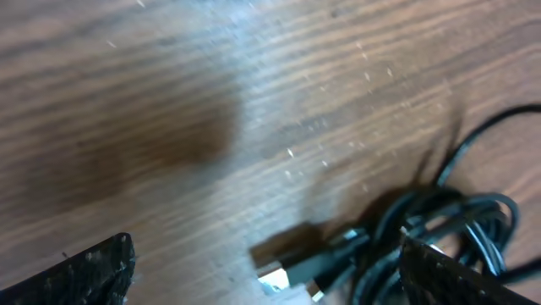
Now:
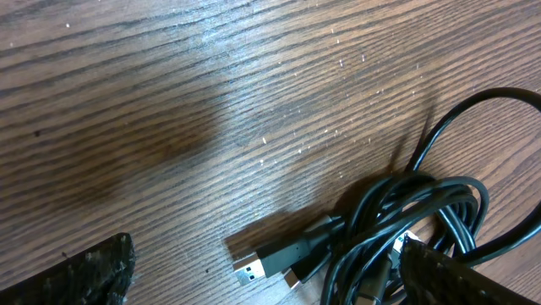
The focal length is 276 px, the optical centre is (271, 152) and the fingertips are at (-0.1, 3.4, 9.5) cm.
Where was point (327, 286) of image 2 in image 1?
[352, 300]
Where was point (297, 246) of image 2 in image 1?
[320, 257]
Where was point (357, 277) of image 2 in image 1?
[382, 292]
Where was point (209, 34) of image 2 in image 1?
[240, 50]
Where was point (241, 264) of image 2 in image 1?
[264, 274]
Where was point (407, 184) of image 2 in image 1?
[433, 199]
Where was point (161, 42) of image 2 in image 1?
[195, 58]
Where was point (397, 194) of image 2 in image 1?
[424, 208]
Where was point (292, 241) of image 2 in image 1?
[315, 253]
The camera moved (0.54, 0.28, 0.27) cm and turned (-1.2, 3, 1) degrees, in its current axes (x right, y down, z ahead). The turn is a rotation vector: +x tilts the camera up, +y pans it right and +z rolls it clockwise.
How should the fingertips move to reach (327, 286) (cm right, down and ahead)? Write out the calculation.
In image 1: (352, 300)
Lens distortion: small
Corrected for the turn = (352, 300) rotated by (1.2, -3, -1) degrees = (338, 289)
Parallax in x = 338 - 327 = 11 px
Pixels from centre = 338 - 271 = 67 px
Depth = (focal length * move right - pixels from centre * move ahead) / parallax = (276 * 0.54 - 67 * 0.27) / 11 = (149.04 - 18.09) / 11 = 130.95 / 11 = 11.9 cm
Right of the camera = (x - centre x) * depth / focal length = (327 - 271) * 11.9 / 276 = 2.4 cm
Down from the camera = (y - centre y) * depth / focal length = (286 - 152) * 11.9 / 276 = 5.8 cm
Offset = (right, down, depth) - fingertips = (2.4, 5.8, 11.9) - (-0.1, 3.4, 9.5) = (2.5, 2.4, 2.4) cm
Would closing now pinch that exact spot? no
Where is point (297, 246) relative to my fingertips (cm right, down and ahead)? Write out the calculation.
In image 1: (320, 257)
Lens distortion: small
Corrected for the turn = (320, 257) rotated by (1.2, -3, -1) degrees = (307, 249)
Parallax in x = 307 - 297 = 10 px
Pixels from centre = 307 - 271 = 36 px
Depth = (focal length * move right - pixels from centre * move ahead) / parallax = (276 * 0.54 - 36 * 0.27) / 10 = (149.04 - 9.72) / 10 = 139.32 / 10 = 13.9 cm
Right of the camera = (x - centre x) * depth / focal length = (297 - 271) * 13.9 / 276 = 1.3 cm
Down from the camera = (y - centre y) * depth / focal length = (246 - 152) * 13.9 / 276 = 4.7 cm
Offset = (right, down, depth) - fingertips = (1.3, 4.7, 13.9) - (-0.1, 3.4, 9.5) = (1.4, 1.3, 4.4) cm
Would closing now pinch that exact spot? no
